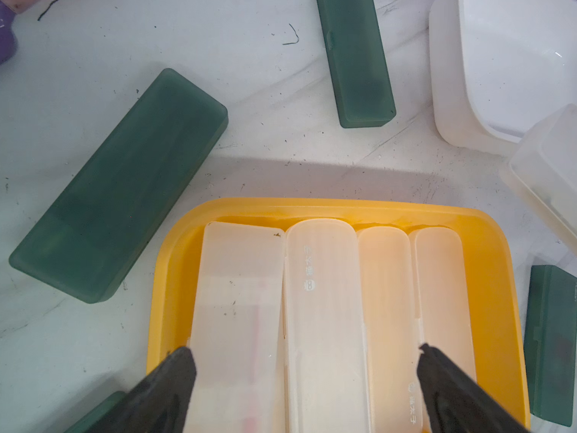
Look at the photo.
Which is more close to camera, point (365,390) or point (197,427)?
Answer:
point (197,427)
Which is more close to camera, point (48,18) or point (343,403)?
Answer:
point (343,403)
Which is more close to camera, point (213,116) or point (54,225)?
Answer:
point (54,225)
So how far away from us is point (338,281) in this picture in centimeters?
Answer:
23.3
